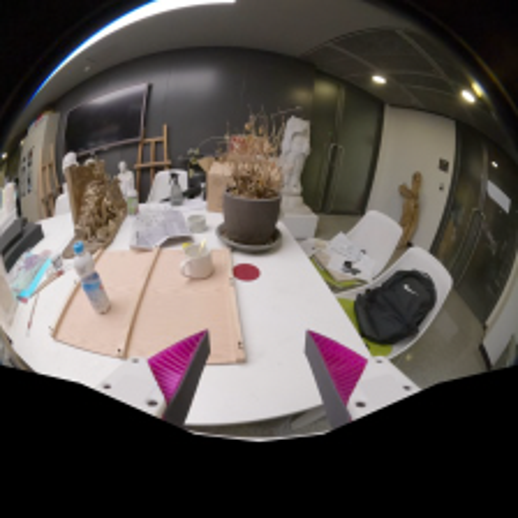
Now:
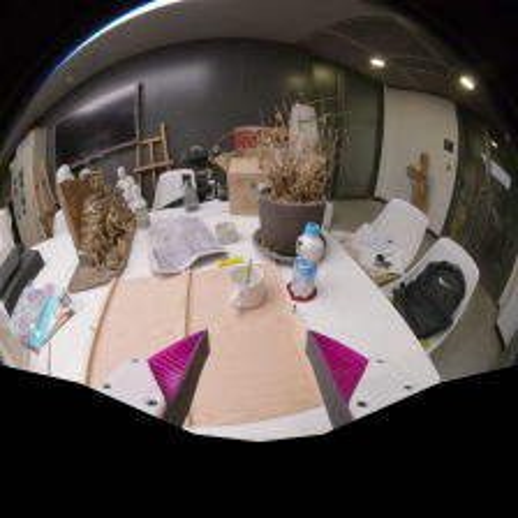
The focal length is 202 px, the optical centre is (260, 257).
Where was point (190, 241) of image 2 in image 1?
[167, 228]
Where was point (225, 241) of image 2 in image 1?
[194, 230]
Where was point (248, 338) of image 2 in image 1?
[189, 300]
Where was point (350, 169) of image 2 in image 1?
[342, 185]
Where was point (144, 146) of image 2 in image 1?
[146, 145]
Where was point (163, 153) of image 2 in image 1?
[162, 153]
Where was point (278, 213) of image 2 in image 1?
[234, 206]
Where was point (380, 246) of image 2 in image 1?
[352, 254]
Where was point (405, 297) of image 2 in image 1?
[368, 301]
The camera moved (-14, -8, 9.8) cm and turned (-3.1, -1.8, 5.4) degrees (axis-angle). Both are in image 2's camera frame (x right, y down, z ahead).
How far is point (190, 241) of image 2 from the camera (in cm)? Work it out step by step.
Match in image 1: (167, 228)
Lens distortion: too large to triangulate
Estimated depth ≈ 74.8 cm
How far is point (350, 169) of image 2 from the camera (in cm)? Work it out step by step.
Match in image 1: (342, 185)
Lens distortion: too large to triangulate
Estimated depth ≈ 317.4 cm
